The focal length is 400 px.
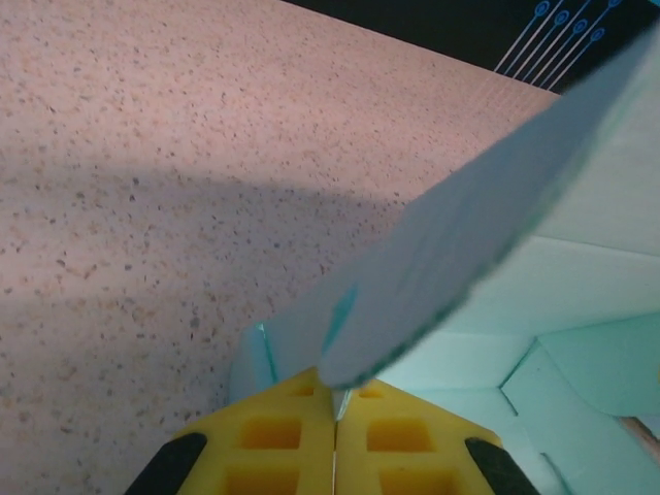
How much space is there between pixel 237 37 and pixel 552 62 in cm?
44.7

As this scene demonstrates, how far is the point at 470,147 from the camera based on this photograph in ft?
1.245

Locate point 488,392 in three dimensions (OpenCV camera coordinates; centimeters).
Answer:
(8.5, 7.8, 21.3)

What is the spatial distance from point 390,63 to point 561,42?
27.5 centimetres

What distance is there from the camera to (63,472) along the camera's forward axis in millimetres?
130

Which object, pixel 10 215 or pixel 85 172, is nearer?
pixel 10 215

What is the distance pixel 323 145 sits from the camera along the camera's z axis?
28.8 cm

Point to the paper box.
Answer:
(454,237)

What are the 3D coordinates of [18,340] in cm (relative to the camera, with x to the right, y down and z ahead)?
(-11.5, 3.5, 14.6)

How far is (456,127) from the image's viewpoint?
0.392 metres

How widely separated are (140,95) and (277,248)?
0.429 ft

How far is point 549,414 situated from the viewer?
19.8 cm

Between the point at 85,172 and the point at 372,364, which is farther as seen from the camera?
the point at 85,172

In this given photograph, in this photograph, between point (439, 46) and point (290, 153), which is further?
point (439, 46)

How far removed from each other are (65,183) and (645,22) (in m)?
0.690

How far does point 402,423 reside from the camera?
2.75 inches

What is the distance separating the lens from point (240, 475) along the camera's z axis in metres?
0.058

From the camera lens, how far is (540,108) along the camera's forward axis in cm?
52.8
